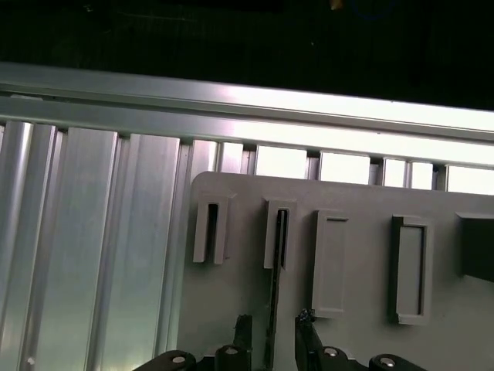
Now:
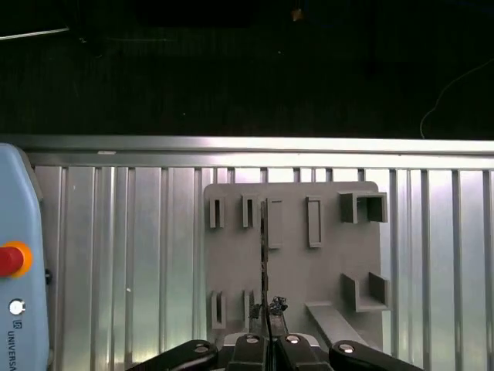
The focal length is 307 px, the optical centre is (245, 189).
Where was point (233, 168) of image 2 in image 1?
[254, 147]
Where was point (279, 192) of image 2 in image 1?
[341, 200]
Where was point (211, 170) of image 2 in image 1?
[211, 146]
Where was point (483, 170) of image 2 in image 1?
out of view
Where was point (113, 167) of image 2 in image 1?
[28, 123]
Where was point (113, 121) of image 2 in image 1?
hidden
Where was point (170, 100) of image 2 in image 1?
hidden
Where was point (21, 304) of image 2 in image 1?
out of view
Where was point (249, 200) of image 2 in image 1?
[283, 211]
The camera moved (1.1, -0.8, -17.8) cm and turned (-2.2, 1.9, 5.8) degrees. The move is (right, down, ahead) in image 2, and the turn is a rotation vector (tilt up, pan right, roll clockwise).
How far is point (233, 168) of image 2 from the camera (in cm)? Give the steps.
Same point in image 1: (254, 147)
Lens distortion: small
With the camera's turn undone = (254, 147) rotated by (2.2, -1.9, -5.8) degrees = (239, 135)
Disparity in y = 135 - 168 = -33 px
Pixels from centre = 135 - 189 = -54 px
Depth = (focal length * move down - pixels from centre * move ahead) / disparity = (307 * (-0.8) - (-54) * (-17.8)) / (-33) = (-245.6 - 961.2) / (-33) = -1206.8 / (-33) = 36.6 cm
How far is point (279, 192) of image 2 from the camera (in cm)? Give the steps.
Same point in image 1: (341, 200)
Lens distortion: small
With the camera's turn undone = (341, 200) rotated by (2.2, -1.9, -5.8) degrees = (330, 179)
Disparity in x = 330 - 279 = 51 px
Pixels from centre = 330 - 245 = 85 px
Depth = (focal length * move right - pixels from centre * move ahead) / disparity = (307 * 1.1 - 85 * (-17.8)) / 51 = (337.7 - (-1513)) / 51 = 1850.7 / 51 = 36.3 cm
